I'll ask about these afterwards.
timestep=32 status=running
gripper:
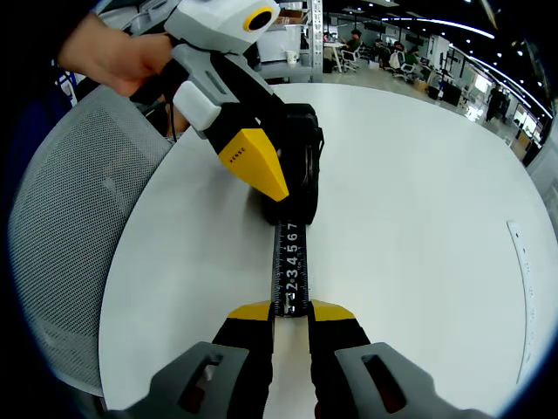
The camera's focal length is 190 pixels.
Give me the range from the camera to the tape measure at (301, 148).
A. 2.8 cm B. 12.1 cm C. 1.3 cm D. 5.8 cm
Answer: B. 12.1 cm
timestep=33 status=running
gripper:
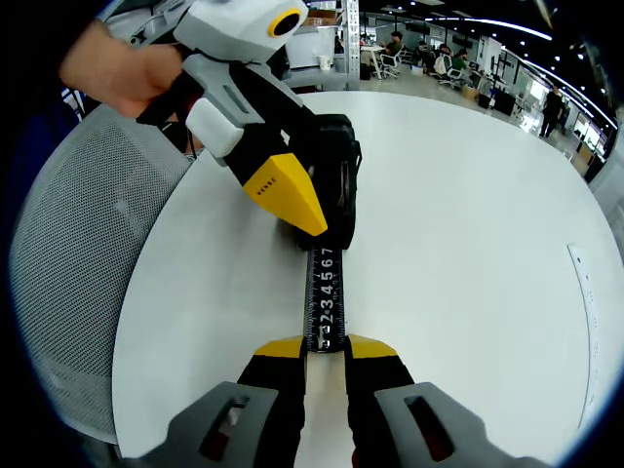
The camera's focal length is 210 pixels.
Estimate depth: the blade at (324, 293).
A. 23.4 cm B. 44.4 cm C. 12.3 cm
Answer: C. 12.3 cm
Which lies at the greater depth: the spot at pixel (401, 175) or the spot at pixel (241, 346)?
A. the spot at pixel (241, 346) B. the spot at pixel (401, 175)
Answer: B. the spot at pixel (401, 175)
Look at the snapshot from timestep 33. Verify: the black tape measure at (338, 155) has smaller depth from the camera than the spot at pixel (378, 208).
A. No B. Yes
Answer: B. Yes
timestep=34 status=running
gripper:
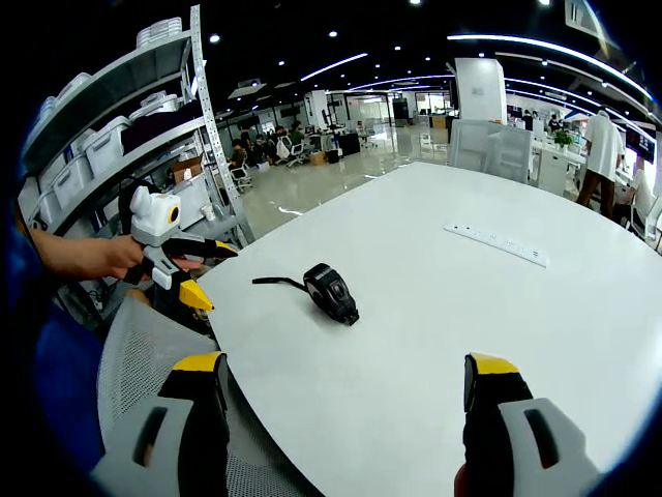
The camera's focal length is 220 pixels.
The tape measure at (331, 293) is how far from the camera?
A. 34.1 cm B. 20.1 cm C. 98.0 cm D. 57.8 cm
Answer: A. 34.1 cm
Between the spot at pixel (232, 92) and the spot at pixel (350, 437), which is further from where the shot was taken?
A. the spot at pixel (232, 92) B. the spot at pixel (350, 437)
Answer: A. the spot at pixel (232, 92)
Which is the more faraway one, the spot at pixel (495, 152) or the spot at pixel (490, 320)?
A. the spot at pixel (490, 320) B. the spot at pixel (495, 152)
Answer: B. the spot at pixel (495, 152)
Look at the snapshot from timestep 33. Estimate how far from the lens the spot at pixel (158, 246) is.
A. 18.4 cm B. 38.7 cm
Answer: A. 18.4 cm
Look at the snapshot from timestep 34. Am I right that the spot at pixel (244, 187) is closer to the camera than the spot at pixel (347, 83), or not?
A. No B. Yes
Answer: B. Yes
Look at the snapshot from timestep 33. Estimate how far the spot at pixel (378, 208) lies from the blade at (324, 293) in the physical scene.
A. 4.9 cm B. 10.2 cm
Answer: B. 10.2 cm
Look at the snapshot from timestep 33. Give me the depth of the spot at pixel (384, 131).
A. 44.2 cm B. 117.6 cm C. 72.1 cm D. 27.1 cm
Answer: D. 27.1 cm
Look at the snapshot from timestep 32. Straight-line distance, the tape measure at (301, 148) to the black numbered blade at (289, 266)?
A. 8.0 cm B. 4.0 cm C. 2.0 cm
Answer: A. 8.0 cm
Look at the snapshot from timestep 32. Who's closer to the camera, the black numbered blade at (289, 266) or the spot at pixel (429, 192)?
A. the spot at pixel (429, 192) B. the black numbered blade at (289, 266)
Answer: B. the black numbered blade at (289, 266)
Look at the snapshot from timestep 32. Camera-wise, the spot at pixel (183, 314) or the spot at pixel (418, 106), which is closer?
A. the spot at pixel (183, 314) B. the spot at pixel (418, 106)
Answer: A. the spot at pixel (183, 314)
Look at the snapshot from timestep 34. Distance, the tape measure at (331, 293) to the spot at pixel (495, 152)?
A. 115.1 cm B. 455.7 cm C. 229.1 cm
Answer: A. 115.1 cm
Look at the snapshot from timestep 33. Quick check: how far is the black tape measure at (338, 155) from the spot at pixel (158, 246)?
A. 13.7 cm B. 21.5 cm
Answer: B. 21.5 cm
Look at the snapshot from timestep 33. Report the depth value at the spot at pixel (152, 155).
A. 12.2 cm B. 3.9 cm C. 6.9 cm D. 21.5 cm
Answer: D. 21.5 cm
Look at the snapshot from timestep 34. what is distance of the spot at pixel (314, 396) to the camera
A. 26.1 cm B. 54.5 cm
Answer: A. 26.1 cm
